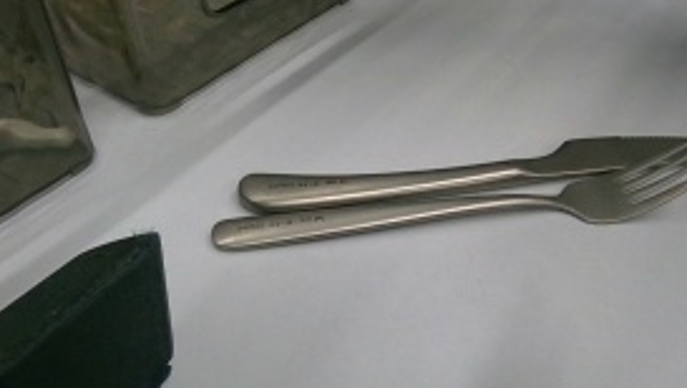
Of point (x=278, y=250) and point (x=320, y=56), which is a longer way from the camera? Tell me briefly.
Point (x=320, y=56) is further.
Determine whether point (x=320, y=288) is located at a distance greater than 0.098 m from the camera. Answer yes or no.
Yes
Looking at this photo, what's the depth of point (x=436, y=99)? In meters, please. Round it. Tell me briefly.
Its depth is about 0.26 m.
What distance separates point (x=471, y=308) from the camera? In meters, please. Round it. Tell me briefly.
About 0.17 m from the camera.
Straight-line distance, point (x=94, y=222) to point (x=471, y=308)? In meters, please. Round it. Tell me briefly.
Around 0.13 m, point to point.
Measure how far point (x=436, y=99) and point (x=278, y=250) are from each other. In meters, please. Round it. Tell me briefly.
approx 0.12 m
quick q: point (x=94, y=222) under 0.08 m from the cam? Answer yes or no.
No
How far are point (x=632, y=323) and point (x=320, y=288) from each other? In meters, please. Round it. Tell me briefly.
roughly 0.10 m
